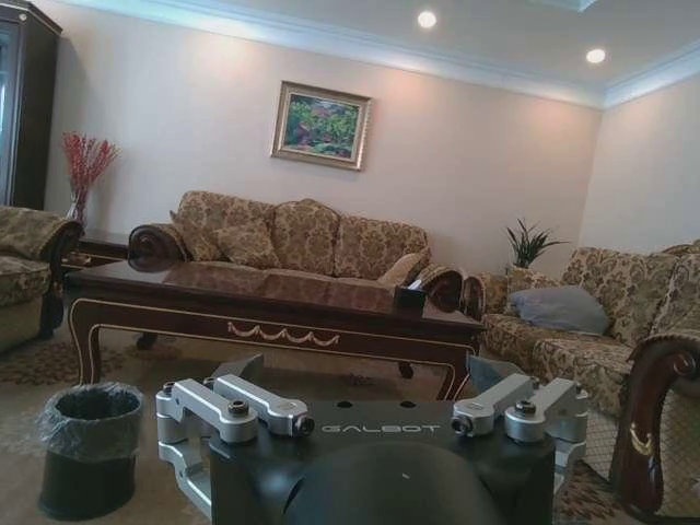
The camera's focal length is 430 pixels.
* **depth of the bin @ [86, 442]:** 1.0 meters
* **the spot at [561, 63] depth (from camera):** 3.7 meters
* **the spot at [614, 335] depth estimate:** 2.3 meters
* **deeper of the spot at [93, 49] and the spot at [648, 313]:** the spot at [93, 49]
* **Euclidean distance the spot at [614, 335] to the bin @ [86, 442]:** 2.4 meters
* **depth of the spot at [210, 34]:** 3.5 meters
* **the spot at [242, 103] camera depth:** 3.6 meters
